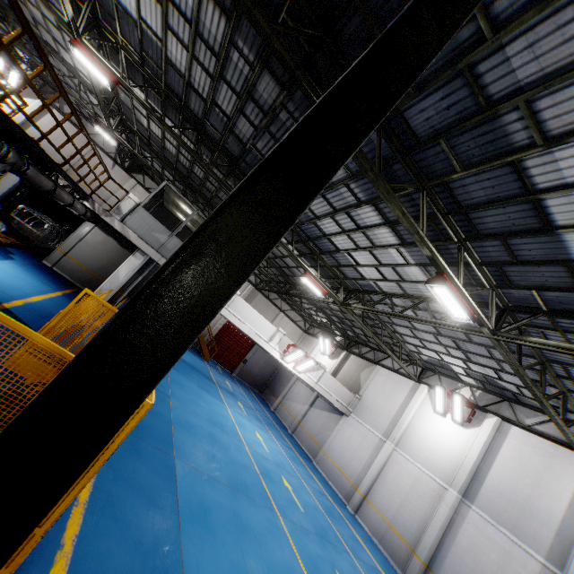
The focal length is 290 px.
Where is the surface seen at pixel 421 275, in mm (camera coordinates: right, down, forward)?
(4832, -401, 10273)

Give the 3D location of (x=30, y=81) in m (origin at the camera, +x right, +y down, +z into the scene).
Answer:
(-5.34, -4.29, 5.99)

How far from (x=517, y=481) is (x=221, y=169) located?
1870cm

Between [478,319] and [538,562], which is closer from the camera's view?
[478,319]

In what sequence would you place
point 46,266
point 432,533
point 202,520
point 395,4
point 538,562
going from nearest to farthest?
1. point 395,4
2. point 202,520
3. point 538,562
4. point 432,533
5. point 46,266

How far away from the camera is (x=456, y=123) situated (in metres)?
5.44

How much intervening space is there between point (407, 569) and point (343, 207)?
1503 centimetres

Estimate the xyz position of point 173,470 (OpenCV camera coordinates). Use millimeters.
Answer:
(-2855, 4616, 7223)

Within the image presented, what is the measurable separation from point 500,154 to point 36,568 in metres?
9.36

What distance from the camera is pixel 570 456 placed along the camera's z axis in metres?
11.0

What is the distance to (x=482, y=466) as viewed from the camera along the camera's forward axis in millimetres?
12719

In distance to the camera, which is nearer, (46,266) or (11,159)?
(11,159)

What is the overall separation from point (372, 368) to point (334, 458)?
673 centimetres

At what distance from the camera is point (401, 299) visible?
12.4 metres

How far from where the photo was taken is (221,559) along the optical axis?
5.73m

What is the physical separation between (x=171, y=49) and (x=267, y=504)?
48.8 ft

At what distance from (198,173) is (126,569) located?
54.4 feet

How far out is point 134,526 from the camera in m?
4.95

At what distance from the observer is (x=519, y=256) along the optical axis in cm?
695

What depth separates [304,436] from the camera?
71.2 ft

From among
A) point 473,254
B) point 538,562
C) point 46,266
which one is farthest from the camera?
point 46,266

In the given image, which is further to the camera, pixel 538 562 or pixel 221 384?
pixel 221 384

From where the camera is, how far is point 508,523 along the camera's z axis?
11.0 meters
